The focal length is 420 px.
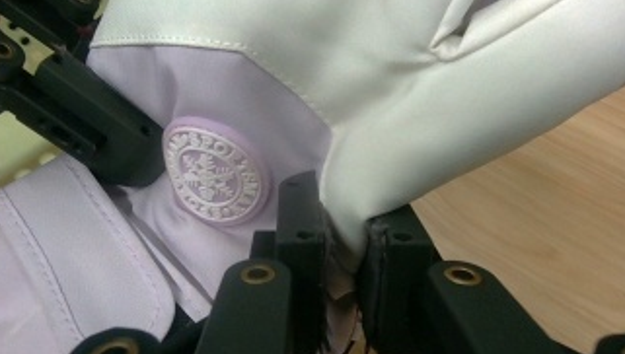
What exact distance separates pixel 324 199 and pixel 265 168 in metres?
0.015

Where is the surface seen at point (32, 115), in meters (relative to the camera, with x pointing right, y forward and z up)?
(-0.069, 0.101, 0.015)

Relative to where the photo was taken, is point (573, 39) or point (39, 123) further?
point (39, 123)

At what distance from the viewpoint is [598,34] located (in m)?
0.066

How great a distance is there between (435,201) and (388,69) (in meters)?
0.206

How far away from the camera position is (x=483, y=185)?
0.910 feet

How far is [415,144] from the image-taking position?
8.3 cm

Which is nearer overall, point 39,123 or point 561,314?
point 39,123

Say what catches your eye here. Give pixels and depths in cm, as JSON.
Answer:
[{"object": "glove", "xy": [407, 74], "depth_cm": 8.1}, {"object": "round lilac badge", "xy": [217, 172], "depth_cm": 9.6}]

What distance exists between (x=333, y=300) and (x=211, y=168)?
0.135 feet

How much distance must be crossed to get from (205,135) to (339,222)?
1.40 inches

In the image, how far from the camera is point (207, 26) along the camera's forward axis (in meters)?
0.087

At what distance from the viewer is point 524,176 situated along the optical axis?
279mm

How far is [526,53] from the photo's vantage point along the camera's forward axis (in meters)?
0.070

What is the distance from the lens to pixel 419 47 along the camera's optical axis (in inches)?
3.07

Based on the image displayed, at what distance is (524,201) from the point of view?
0.881 ft

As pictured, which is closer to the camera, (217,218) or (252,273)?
(252,273)

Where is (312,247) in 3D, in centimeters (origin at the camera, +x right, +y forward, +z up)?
(0.0, 7.6, -1.3)
